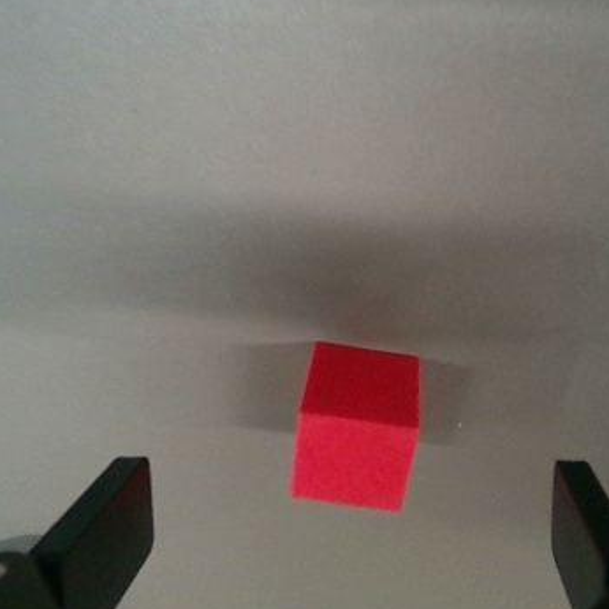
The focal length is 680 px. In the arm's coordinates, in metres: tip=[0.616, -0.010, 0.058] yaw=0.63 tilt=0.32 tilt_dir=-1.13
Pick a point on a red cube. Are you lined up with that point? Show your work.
Red cube: pixel (358, 426)
Where the gripper would land: (367, 416)
Error right in the image ≈ -0.002 m
Error up in the image ≈ -0.001 m
Image right, in the arm's axes = (cos(yaw), sin(yaw)) = (cos(0.63), sin(0.63)) = (0.808, 0.589)
Image up, in the arm's axes = (-sin(yaw), cos(yaw)) = (-0.589, 0.808)
Move = error right × image right + error up × image up = -0.002 × (0.808, 0.589) + (-0.001) × (-0.589, 0.808) = (-0.001, -0.002) m
New position = tip + move = (0.616, -0.010) + (-0.001, -0.002) = (0.615, -0.012) m
Distance to move = √((-0.001)² + (-0.002)²) = 0.002 m
Lined up (within 0.02 m)? 0.002 < 0.02, so yes
